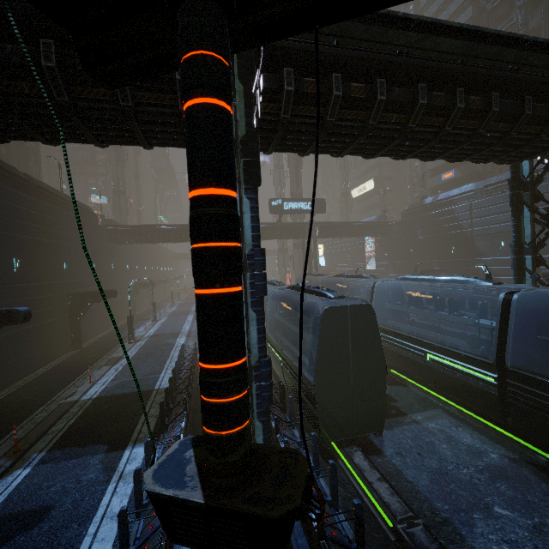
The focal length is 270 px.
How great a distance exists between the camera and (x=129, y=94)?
6.45 m

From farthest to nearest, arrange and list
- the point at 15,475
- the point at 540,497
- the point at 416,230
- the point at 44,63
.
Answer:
the point at 416,230
the point at 15,475
the point at 540,497
the point at 44,63

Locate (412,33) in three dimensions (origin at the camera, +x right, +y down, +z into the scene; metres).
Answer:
(3.61, -6.32, 7.21)

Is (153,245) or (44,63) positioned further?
(153,245)

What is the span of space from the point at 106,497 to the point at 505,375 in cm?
1365

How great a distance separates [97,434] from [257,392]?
311 inches

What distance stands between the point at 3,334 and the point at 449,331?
25.3 metres

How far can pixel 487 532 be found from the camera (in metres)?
7.22

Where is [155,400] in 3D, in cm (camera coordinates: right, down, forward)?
(-579, 612, 1338)

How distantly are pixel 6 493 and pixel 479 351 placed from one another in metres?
16.8

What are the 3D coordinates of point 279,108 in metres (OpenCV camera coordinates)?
(0.13, -4.44, 7.35)

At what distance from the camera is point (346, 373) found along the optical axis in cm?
955

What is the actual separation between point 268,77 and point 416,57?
4.40 meters

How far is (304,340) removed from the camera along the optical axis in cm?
1619

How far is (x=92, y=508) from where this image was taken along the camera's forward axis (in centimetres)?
733

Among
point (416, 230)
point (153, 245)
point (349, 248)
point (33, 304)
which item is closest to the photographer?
point (33, 304)

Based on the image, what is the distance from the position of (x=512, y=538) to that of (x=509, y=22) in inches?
2171

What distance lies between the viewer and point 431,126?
8711 mm

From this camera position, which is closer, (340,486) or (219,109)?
(219,109)

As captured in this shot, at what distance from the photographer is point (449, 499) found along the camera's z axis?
825 centimetres

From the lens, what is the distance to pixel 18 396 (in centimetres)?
1462

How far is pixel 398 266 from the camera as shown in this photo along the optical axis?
41219 millimetres

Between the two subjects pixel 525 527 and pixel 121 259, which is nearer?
pixel 525 527
